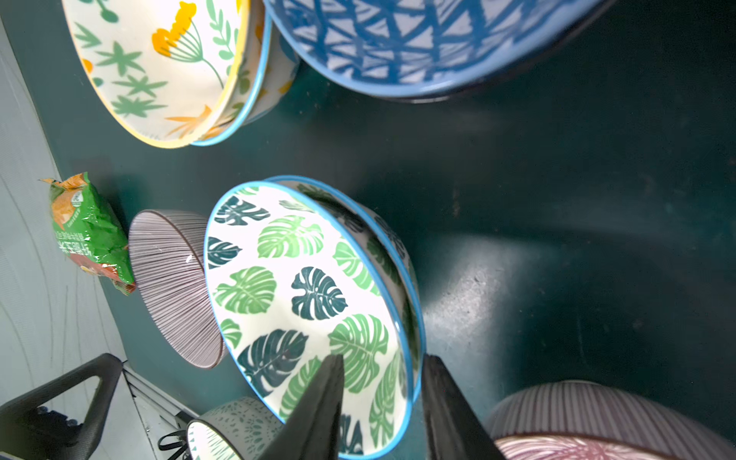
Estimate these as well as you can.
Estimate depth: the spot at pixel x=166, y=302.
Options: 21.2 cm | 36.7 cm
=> 21.2 cm
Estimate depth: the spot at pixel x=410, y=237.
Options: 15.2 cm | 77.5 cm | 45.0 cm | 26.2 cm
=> 15.2 cm
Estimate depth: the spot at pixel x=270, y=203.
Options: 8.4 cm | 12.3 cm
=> 12.3 cm
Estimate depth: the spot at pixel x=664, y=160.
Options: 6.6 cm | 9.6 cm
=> 9.6 cm
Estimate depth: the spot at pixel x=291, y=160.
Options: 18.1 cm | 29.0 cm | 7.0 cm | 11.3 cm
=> 18.1 cm
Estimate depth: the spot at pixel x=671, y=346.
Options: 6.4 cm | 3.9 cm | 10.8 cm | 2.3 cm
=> 10.8 cm
